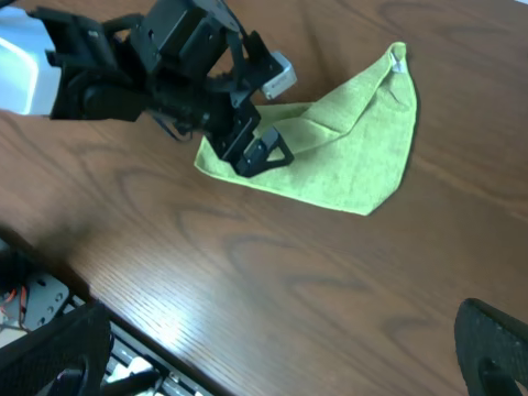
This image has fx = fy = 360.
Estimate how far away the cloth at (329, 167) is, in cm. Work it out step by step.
Real size: about 18.6 cm
Edge pixels: (299, 103), (350, 211)
Size in pixels = sqrt((350 - 299)^2 + (211 - 103)^2) = 119 px
Depth = focal length * real size / size in pixels = 360 * 18.6 / 119 = 56.3 cm
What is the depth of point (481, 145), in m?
0.510
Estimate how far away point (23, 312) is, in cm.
47.0
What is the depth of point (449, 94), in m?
0.541
